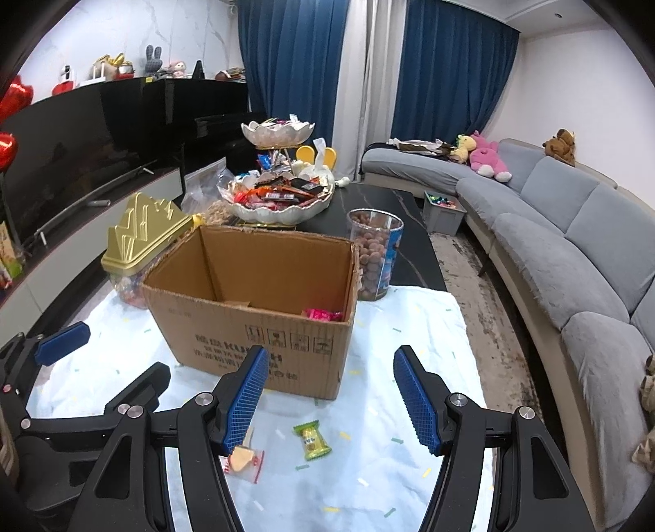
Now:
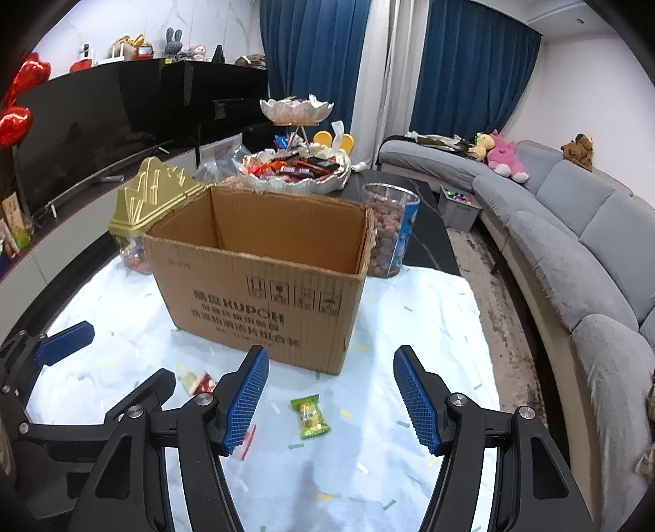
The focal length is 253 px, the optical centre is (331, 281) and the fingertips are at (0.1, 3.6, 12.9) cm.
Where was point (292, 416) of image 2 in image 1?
[296, 440]
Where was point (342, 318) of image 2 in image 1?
[335, 356]
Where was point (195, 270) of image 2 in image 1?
[195, 318]
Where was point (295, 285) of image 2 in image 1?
[290, 332]
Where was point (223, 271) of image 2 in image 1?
[223, 320]
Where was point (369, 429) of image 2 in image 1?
[367, 447]
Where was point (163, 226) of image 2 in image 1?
[158, 272]
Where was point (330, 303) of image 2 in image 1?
[323, 345]
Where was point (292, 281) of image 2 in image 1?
[288, 329]
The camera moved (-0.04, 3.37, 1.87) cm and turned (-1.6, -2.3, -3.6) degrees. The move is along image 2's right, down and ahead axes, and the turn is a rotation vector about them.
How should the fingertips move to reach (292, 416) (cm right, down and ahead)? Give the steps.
Same point in image 1: (296, 440)
Lens distortion: too large to triangulate
Depth by eye ≈ 23.9 cm
Right of the camera ≈ -4.2 cm
Down from the camera ≈ 14.3 cm
Offset = (right, down, depth) - fingertips = (-4.2, 14.3, 23.9) - (0.1, 3.6, 12.9) = (-4.3, 10.7, 11.0) cm
Between the fingers? no
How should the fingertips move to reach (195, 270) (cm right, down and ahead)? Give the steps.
Same point in image 1: (195, 318)
Lens distortion: too large to triangulate
Depth by eye ≈ 21.6 cm
Right of the camera ≈ -13.0 cm
Down from the camera ≈ -1.1 cm
Offset = (right, down, depth) - fingertips = (-13.0, -1.1, 21.6) - (0.1, 3.6, 12.9) = (-13.1, -4.7, 8.7) cm
Between the fingers? no
